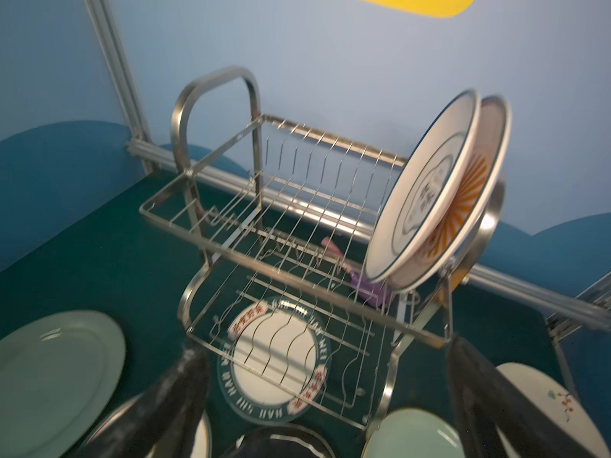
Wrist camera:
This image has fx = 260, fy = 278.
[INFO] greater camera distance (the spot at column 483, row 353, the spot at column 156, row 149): the spot at column 156, row 149
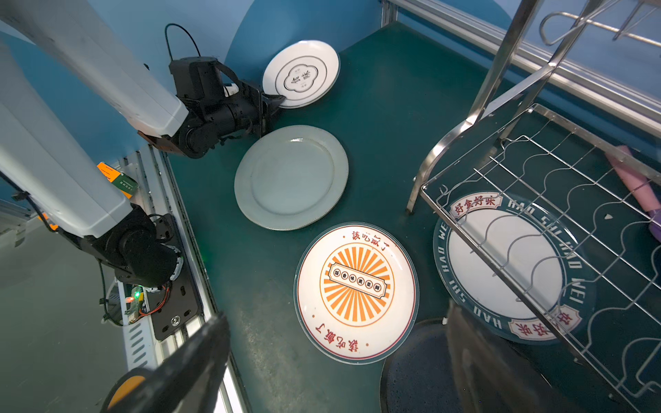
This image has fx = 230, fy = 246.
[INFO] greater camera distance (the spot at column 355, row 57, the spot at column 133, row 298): the spot at column 355, row 57
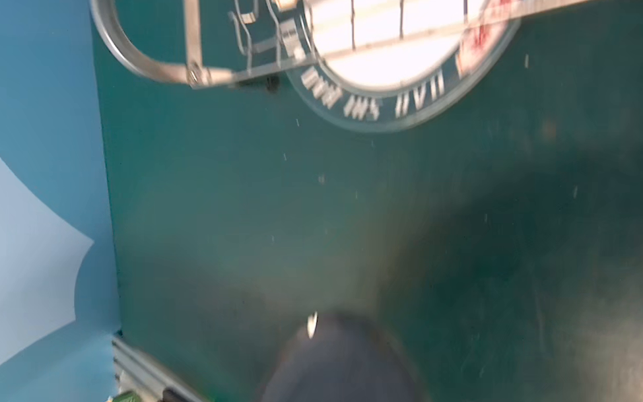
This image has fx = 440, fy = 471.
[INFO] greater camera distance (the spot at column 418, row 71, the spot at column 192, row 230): the spot at column 192, row 230
